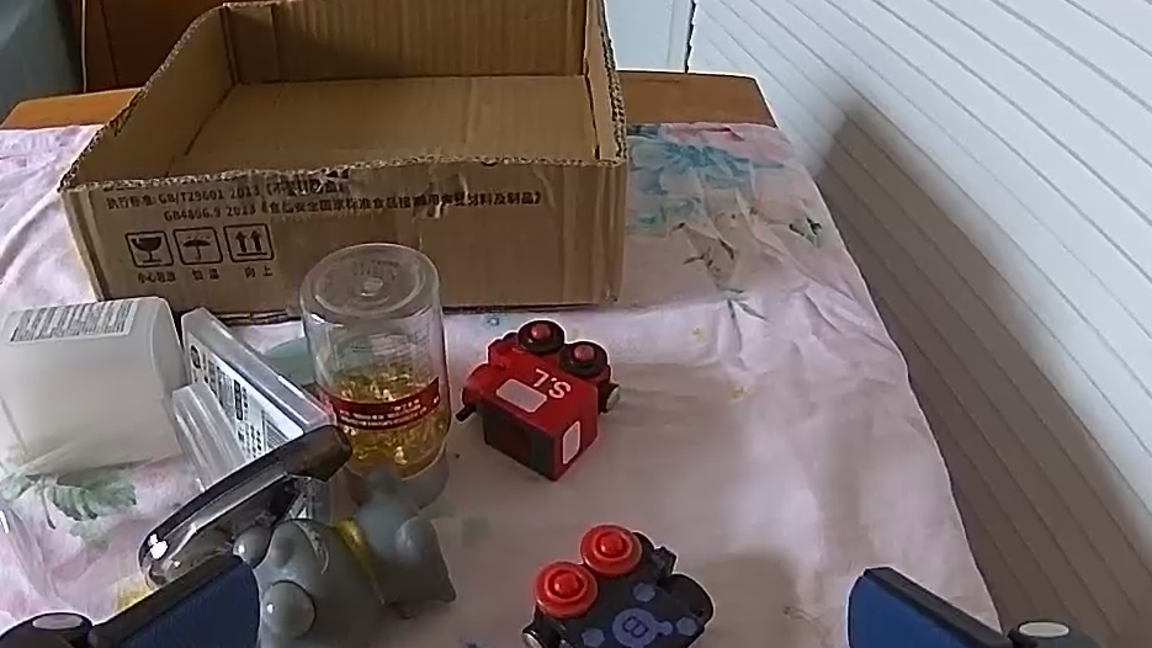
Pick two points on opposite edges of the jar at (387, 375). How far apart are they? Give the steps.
Physical span ≈ 4.3 cm
Endpoints: (317, 383), (446, 369)
Span in pixels = √((446 − 317)² + (383 − 369)²) = 130 px
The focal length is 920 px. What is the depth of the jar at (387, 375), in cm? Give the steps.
Distance = focal length × physical span / span in pixels = 920 × 4.3 / 130 = 30.4 cm
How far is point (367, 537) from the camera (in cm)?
28.2
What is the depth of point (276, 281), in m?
0.401
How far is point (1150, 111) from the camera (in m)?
0.374
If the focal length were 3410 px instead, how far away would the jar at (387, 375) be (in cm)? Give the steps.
Distance = focal length × physical span / span in pixels = 3410 × 4.3 / 130 = 112.8 cm
